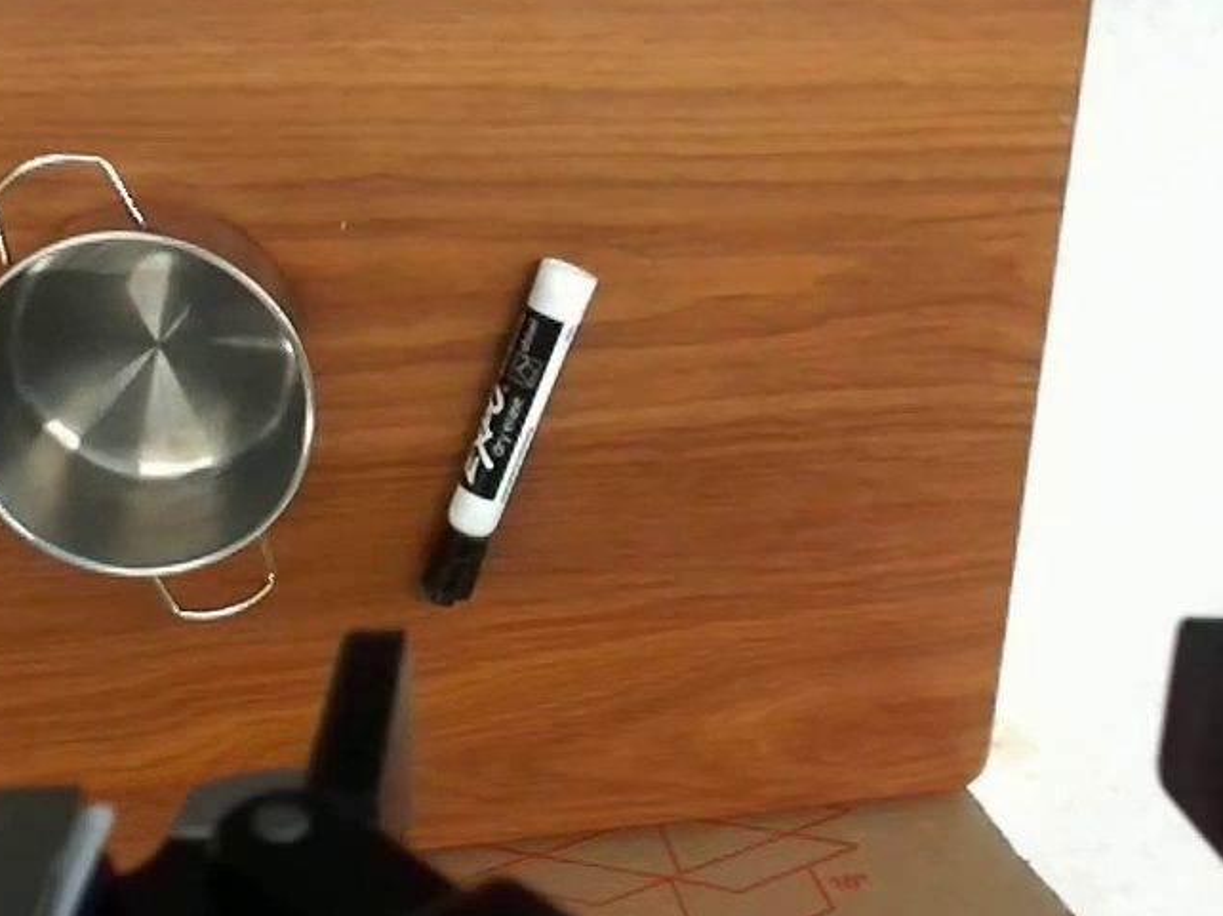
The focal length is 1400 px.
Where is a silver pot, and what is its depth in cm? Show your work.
Location: (134, 383)
Edges: (95, 569), (169, 231)
Apparent size = √((169 − 95)² + (569 − 231)²) = 346 px
True size ≈ 10.5 cm
Depth = focal length × true size ÷ apparent size = 1400 × 10.5 ÷ 346 = 42.5 cm
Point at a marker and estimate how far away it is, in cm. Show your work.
Location: (564, 284)
Edges: (436, 603), (571, 265)
Apparent size = √((571 − 436)² + (603 − 265)²) = 364 px
True size ≈ 12.3 cm
Depth = focal length × true size ÷ apparent size = 1400 × 12.3 ÷ 364 = 47.3 cm
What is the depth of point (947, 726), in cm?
53.9
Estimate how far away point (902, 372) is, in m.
0.478
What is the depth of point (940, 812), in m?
0.540
